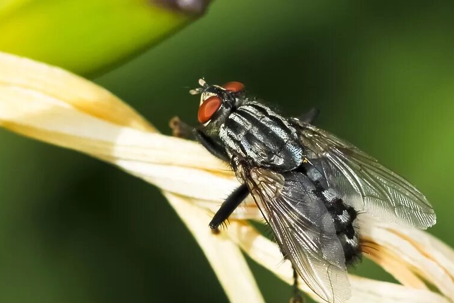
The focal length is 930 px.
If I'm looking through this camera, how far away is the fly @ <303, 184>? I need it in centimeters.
4.6 cm
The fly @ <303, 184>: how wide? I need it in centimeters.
0.8 cm
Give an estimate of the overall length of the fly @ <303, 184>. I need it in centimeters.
1.4 cm
